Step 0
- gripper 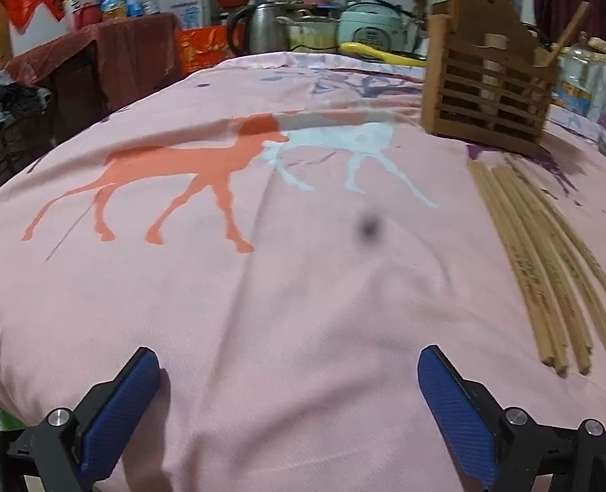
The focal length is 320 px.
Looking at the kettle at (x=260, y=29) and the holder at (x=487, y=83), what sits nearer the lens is the holder.
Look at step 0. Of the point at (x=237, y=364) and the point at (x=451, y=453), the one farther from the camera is the point at (x=237, y=364).
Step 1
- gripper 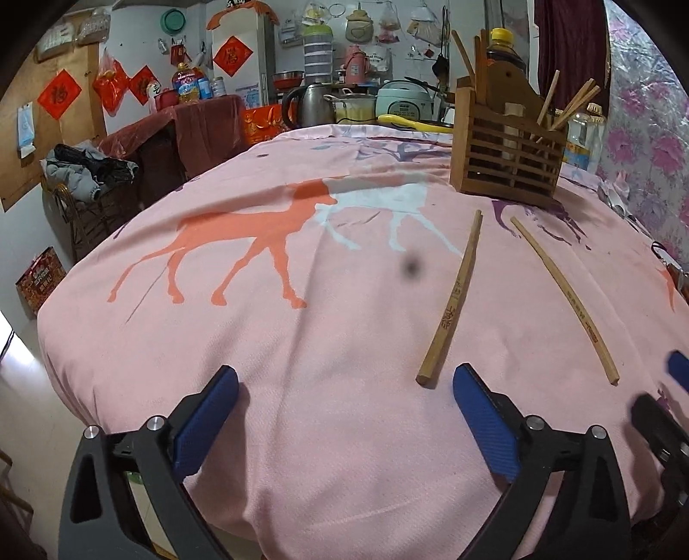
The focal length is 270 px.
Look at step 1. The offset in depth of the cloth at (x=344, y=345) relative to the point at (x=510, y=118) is -81 mm.
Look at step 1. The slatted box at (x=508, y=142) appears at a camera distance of 233 mm.
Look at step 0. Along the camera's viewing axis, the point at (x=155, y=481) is 75 mm out.
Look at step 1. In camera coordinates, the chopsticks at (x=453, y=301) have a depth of 149 mm.
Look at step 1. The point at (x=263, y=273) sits 172 mm from the camera.
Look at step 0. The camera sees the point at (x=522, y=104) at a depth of 266 mm.
